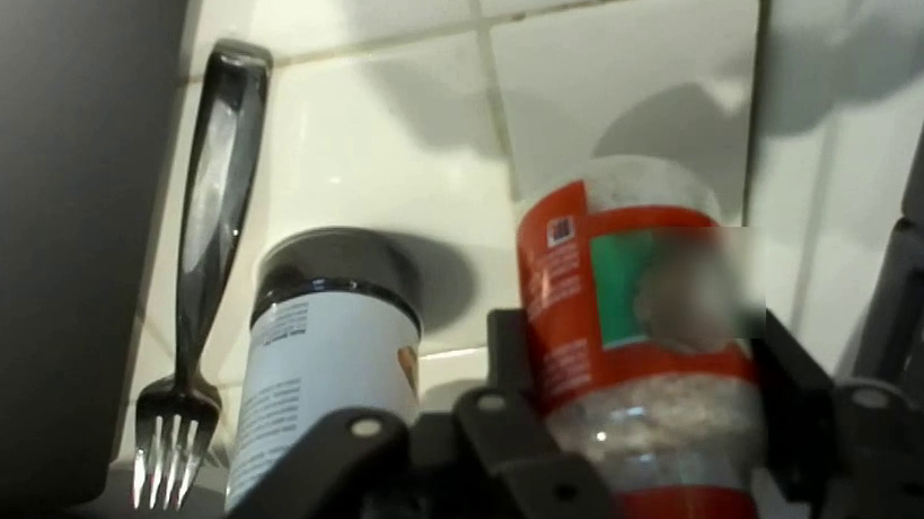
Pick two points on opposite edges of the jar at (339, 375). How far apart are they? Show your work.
Real size: about 4.1 cm
Edge pixels: (248, 362), (415, 387)
Size in pixels = sqrt((415 - 248)^2 + (387 - 362)^2) = 169 px
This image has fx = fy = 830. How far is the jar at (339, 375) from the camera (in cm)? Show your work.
Depth = focal length * real size / size in pixels = 830 * 4.1 / 169 = 20.1 cm
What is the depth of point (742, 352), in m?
0.14
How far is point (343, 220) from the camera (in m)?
0.22
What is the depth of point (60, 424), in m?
0.25
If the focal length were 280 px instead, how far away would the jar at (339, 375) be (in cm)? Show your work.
Depth = focal length * real size / size in pixels = 280 * 4.1 / 169 = 6.8 cm
